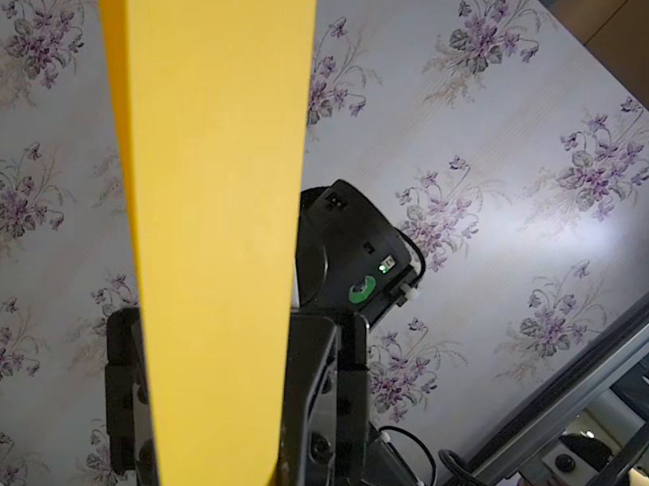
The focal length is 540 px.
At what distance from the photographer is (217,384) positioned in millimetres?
88

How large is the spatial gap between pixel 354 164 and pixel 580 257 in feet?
1.05

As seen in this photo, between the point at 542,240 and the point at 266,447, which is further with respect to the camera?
the point at 542,240

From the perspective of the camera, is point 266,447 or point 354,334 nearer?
point 266,447

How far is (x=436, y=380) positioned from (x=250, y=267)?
0.76 m

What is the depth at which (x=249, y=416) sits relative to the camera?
9.7 cm

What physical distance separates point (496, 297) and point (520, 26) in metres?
0.32

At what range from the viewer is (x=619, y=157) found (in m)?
0.81

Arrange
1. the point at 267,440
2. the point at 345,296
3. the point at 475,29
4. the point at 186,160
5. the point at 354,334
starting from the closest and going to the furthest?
1. the point at 186,160
2. the point at 267,440
3. the point at 354,334
4. the point at 345,296
5. the point at 475,29

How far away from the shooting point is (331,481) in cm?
22.0

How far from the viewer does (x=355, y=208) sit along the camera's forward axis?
30.4 centimetres

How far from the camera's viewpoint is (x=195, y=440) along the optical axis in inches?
3.41

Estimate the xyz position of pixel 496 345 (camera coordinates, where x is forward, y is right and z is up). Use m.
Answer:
(0.815, 0.226, -0.138)

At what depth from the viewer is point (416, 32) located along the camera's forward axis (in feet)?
2.53

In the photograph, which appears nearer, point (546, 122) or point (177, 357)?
point (177, 357)

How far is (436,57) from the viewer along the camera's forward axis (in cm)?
77.6

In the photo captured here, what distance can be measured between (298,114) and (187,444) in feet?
0.17

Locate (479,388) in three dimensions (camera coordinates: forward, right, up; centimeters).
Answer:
(81.6, 20.8, -19.7)

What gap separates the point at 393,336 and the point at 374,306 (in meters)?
0.50

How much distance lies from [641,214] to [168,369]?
851mm

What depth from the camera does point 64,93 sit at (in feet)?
2.32

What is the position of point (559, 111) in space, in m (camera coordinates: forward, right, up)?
(0.799, 0.284, 0.151)

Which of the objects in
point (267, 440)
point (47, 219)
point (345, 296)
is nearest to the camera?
point (267, 440)
